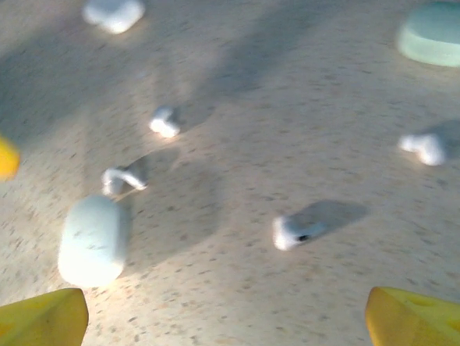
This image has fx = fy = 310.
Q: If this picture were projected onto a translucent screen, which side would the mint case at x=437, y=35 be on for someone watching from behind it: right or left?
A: left
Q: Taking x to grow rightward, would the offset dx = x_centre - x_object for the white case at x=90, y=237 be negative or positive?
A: positive
